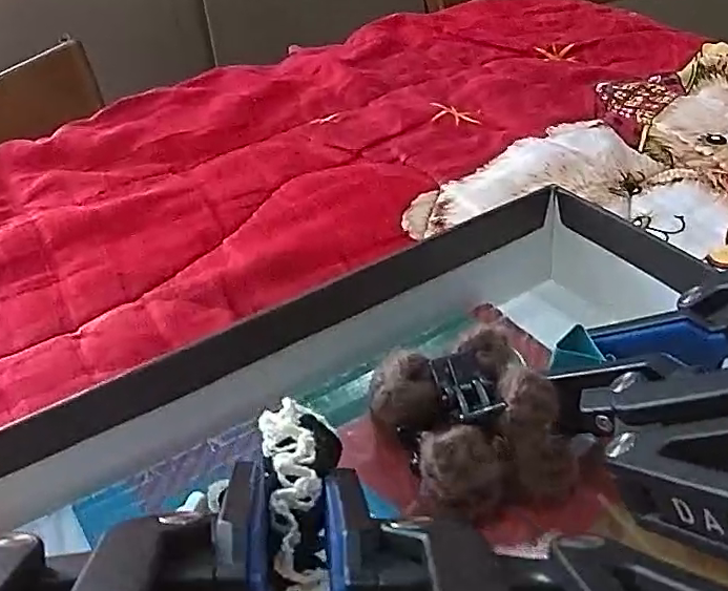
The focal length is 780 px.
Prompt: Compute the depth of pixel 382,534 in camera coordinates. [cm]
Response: 10.7 cm

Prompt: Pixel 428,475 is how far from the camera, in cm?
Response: 19.4 cm

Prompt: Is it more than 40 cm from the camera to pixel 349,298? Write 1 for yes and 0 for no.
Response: 0

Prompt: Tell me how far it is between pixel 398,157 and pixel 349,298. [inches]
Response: 6.5 in

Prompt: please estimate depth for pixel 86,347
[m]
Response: 0.291 m

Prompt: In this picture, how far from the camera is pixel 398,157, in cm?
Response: 40.2 cm

